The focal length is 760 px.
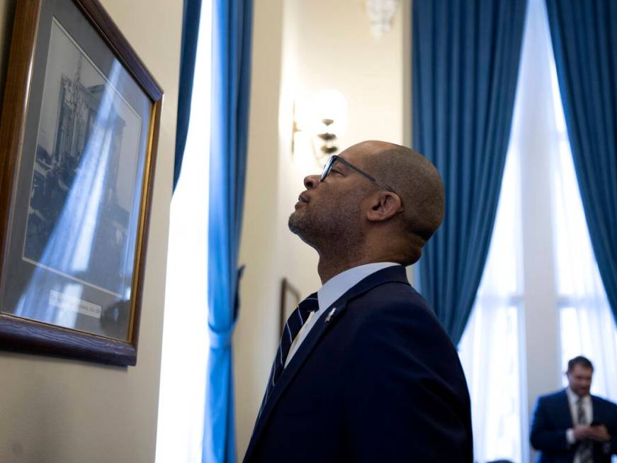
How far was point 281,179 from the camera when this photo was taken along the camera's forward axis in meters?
5.33

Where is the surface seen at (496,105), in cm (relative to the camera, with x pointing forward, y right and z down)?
(690, 171, -114)

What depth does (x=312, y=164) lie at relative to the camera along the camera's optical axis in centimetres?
650

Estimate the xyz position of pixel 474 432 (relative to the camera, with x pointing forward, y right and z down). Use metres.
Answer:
(6.37, 1.39, 1.68)

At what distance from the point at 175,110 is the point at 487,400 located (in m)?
4.63

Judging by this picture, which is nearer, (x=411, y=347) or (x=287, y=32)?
(x=411, y=347)

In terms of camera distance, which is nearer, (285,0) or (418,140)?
(285,0)

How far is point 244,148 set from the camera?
174 inches

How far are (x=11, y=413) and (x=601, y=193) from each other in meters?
6.16

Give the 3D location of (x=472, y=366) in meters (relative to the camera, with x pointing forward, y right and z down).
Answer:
(6.47, 1.40, 1.14)

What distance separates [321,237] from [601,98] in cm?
571

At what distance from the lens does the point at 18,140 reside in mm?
1435

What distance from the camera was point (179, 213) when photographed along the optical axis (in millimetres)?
4026

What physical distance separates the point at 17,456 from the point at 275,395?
53cm

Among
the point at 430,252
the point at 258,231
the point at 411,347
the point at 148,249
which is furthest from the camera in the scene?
the point at 430,252

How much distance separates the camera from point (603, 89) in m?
6.89

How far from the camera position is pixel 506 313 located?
6659mm

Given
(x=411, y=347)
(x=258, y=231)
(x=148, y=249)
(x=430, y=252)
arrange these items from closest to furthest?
(x=411, y=347), (x=148, y=249), (x=258, y=231), (x=430, y=252)

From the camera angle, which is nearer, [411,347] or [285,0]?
[411,347]

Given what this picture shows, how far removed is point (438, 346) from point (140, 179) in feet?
3.52

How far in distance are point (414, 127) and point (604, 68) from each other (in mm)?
1820

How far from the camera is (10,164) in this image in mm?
1406

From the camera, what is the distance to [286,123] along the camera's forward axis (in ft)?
18.6
